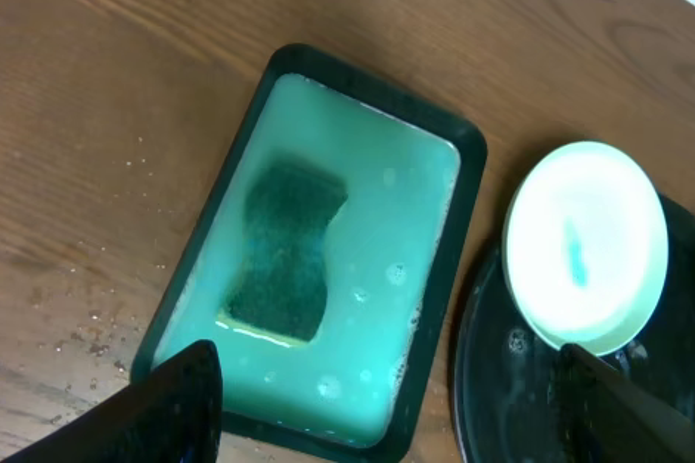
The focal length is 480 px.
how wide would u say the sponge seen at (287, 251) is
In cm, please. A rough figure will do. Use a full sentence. The true width of the sponge seen at (287, 251) is 6 centimeters.
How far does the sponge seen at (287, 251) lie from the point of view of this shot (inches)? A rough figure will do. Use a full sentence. The sponge seen at (287, 251) sits 14 inches from the camera.
